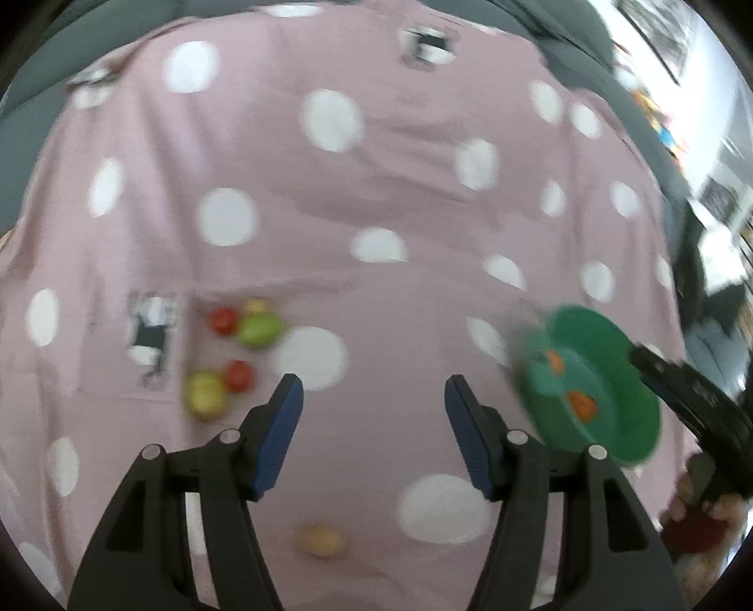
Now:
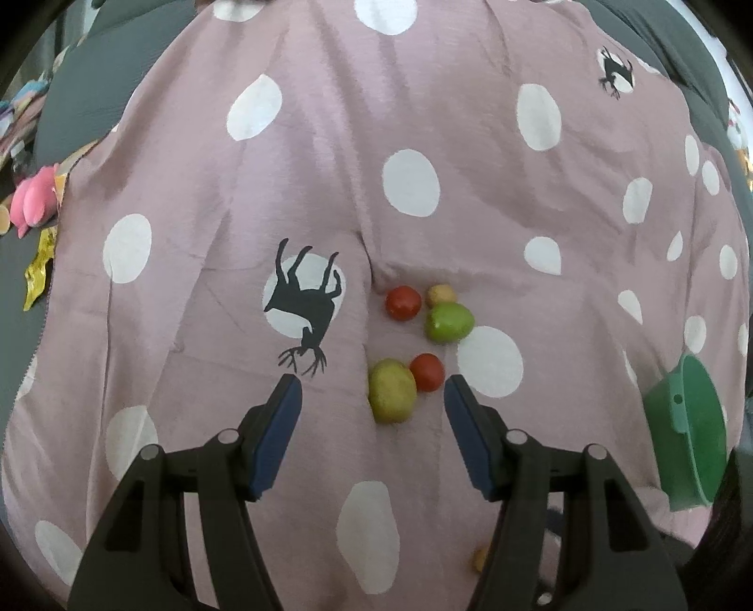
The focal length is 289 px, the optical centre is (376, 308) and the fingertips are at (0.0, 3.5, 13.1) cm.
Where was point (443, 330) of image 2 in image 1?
[249, 339]
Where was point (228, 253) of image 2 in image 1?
[102, 308]
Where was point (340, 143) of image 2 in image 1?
[163, 201]
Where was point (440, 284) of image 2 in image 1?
[253, 299]
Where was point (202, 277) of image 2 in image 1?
[89, 330]
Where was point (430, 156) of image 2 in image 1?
[243, 188]
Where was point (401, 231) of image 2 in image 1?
[218, 262]
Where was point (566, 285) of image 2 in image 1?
[398, 271]
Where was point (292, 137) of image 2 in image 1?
[131, 205]
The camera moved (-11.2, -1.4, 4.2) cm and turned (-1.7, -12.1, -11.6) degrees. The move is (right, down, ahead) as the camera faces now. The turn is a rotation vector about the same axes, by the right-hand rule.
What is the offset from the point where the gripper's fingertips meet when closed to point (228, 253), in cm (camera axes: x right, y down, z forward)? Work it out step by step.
Same point in image 1: (102, 308)
Lens distortion: too large to triangulate
Depth by eye ≈ 21.6 cm
Right of the camera ≈ -12.4 cm
Down from the camera ≈ -4.6 cm
From the fingertips = (right, down, depth) - fingertips = (-12.4, -4.6, 21.6) - (0.0, 3.5, 13.1) = (-12.4, -8.1, 8.5) cm
Between the fingers? no
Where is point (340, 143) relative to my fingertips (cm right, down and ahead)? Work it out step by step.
Same point in image 1: (163, 201)
Lens distortion: too large to triangulate
Depth by eye ≈ 21.3 cm
Right of the camera ≈ -3.0 cm
Down from the camera ≈ -13.8 cm
From the fingertips = (right, down, depth) - fingertips = (-3.0, -13.8, 21.3) - (0.0, 3.5, 13.1) = (-3.0, -17.3, 8.2) cm
Between the fingers? no
